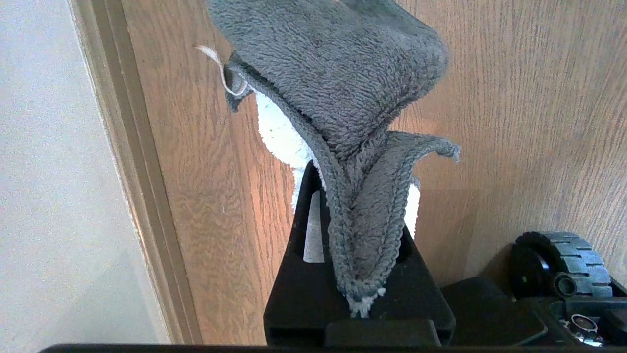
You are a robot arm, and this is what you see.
The spot at (227, 140) sits 47.2 cm from the camera.
The scene depth at the spot at (208, 122) is 46.1 cm.
Compared with the spot at (540, 325), the spot at (135, 280) is farther from the lens by 15.0 cm.
From the lens, the spot at (592, 75) is about 41.5 cm away.
